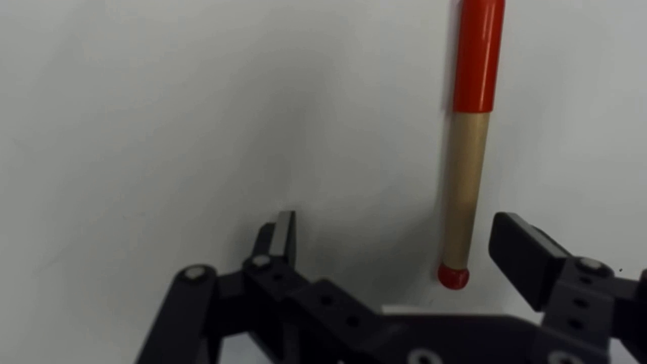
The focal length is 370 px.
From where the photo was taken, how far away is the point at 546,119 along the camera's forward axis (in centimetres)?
17.5

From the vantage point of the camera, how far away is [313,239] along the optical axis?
0.555 ft

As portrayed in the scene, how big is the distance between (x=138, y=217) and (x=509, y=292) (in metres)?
0.188

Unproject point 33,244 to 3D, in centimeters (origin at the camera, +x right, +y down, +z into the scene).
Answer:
(-11.4, 2.5, 14.6)

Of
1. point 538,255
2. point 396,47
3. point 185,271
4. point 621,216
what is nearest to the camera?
point 185,271

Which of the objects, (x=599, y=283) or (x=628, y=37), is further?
(x=628, y=37)

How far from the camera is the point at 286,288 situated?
4.11 inches

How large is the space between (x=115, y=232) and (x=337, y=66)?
112 mm

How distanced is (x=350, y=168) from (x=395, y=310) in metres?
0.080

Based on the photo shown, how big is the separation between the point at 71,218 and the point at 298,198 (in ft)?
0.295

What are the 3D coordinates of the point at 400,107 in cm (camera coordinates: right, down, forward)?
(3.3, -3.2, 16.0)

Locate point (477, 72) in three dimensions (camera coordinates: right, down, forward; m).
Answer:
(0.061, -0.044, 0.147)

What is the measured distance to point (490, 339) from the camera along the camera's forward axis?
0.290 ft

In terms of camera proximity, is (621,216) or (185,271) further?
(621,216)

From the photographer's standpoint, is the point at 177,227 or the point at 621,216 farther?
the point at 621,216

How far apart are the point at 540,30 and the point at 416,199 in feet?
0.300

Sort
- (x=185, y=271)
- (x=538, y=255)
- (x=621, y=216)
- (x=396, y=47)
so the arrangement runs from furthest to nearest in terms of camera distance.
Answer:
1. (x=621, y=216)
2. (x=396, y=47)
3. (x=538, y=255)
4. (x=185, y=271)

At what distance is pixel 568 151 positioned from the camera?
0.182 m

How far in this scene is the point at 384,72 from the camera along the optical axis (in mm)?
155

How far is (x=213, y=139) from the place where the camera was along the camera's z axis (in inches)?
5.84

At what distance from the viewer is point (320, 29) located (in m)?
0.145

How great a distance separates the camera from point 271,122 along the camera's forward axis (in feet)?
0.496

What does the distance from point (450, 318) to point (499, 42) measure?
0.110 meters
